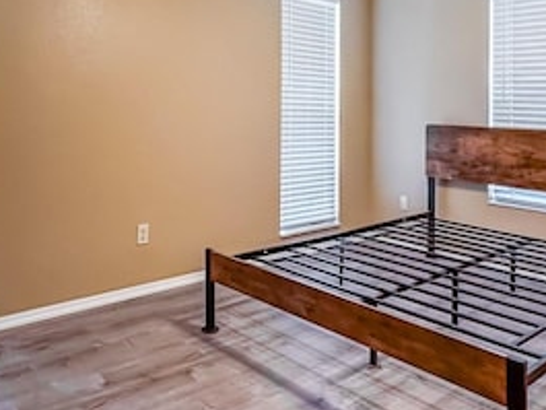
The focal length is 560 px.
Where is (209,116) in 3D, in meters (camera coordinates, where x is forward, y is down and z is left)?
(3.86, -0.65, 0.45)

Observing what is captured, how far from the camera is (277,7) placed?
4.12 meters

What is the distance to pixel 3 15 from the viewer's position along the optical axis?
9.25ft

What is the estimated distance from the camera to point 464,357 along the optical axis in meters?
1.99

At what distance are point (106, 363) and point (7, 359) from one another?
482mm

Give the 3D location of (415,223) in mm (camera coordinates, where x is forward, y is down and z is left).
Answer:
(4136, 101, -1036)

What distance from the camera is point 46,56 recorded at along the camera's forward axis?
3017 mm

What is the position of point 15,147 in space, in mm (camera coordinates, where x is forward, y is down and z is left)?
(2993, -333, 1403)

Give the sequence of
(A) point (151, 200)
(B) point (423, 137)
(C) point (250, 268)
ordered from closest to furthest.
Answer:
(C) point (250, 268), (A) point (151, 200), (B) point (423, 137)

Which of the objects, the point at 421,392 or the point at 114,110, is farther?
the point at 114,110

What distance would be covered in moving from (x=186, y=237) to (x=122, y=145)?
81 centimetres

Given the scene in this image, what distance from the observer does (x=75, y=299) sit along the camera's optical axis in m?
3.36

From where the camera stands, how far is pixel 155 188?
365 centimetres

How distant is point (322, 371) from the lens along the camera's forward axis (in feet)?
8.97

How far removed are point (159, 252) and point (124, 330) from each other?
0.72 meters

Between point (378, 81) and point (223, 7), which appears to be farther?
point (378, 81)

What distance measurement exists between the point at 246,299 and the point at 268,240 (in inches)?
34.9

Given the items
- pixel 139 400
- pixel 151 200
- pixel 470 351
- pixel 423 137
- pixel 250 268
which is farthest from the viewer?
pixel 423 137

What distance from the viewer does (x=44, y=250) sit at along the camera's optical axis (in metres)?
3.19

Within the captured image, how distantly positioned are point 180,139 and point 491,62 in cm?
238

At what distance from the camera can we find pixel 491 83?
4.11 meters

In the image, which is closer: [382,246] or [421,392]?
[421,392]

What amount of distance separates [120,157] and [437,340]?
2206 millimetres
